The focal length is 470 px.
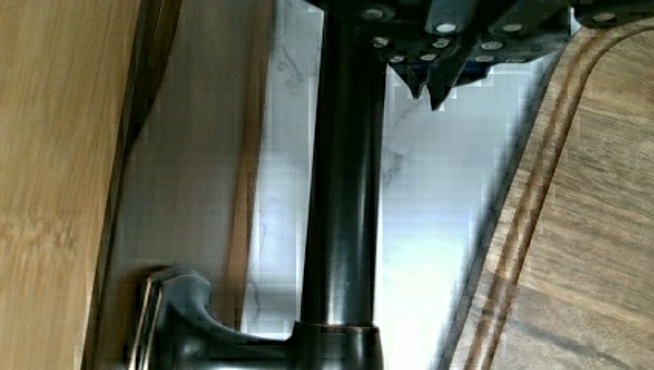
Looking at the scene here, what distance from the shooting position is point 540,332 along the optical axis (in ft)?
0.655

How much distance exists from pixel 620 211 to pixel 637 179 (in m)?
0.016

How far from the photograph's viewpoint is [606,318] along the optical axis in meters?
0.198

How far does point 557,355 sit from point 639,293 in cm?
4.3

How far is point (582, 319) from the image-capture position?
19.9 centimetres

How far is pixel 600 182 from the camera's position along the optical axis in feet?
0.680

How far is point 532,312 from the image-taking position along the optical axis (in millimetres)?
201

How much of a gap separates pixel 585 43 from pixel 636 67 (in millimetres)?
25

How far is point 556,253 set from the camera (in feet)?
0.670

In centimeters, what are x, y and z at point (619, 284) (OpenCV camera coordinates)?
(12.0, 4.4, 20.0)

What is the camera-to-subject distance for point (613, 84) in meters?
0.215

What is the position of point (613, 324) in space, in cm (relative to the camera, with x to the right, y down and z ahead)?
(11.6, 6.0, 19.8)

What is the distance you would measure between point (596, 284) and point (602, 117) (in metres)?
0.073

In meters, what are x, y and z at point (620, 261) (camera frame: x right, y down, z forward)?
(0.121, 0.034, 0.202)

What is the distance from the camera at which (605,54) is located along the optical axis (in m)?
0.218

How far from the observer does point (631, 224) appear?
20.4 cm

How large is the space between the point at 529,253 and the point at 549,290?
0.017 m
